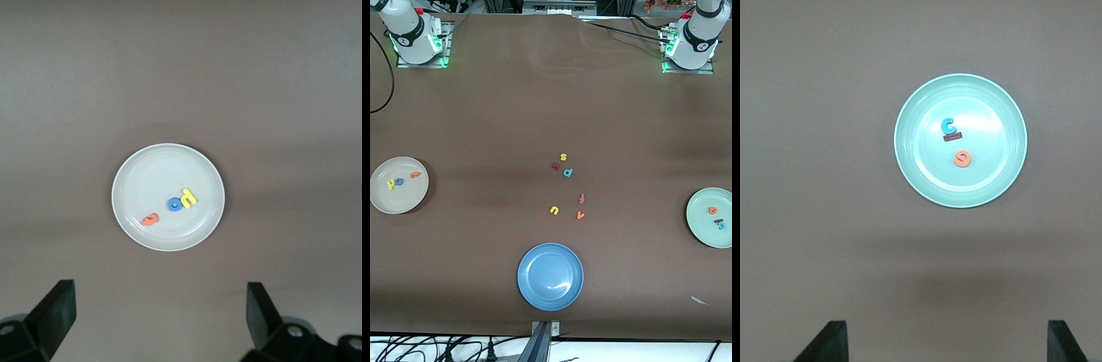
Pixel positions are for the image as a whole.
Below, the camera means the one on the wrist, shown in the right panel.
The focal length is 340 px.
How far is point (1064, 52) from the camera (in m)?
0.513
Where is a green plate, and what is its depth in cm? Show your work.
Position in the image: (988, 175)
Endpoints: (960, 73), (960, 207)
Apparent size = 207 − 73 = 134 px
Actual size ≈ 19.8 cm
Distance = focal length × actual size ÷ apparent size = 340 × 19.8 ÷ 134 = 50.2 cm
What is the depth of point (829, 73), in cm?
51.6
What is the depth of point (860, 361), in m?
0.569
